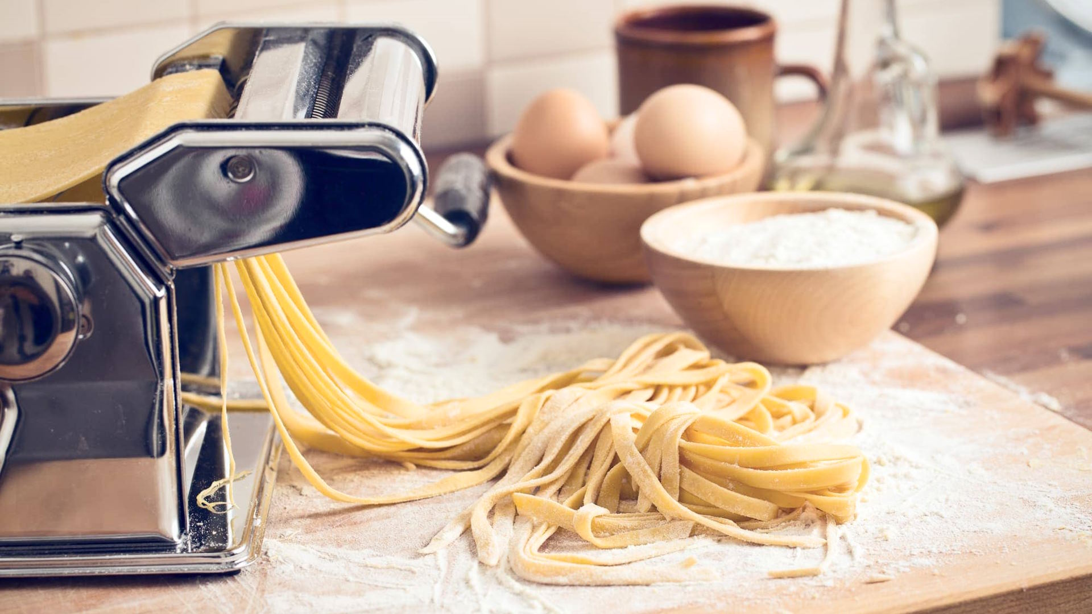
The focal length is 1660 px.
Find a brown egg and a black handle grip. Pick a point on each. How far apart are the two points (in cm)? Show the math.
Brown egg: pixel (688, 133), depth: about 80.7 cm
Black handle grip: pixel (463, 194), depth: about 81.0 cm
Gap in the image plane: about 11.3 cm
Depth gap = 81.0 - 80.7 = 0.3 cm
Distance = sqrt(gap in the image plane^2 + depth gap^2) = sqrt(11.3^2 + 0.3^2) = 11.3 cm
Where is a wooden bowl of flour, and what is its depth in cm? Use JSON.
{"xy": [781, 289], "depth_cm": 71.8}
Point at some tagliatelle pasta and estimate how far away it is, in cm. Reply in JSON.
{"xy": [571, 444], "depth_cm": 67.1}
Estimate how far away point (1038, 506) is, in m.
0.638
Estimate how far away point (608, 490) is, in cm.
65.0
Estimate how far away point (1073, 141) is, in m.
1.060
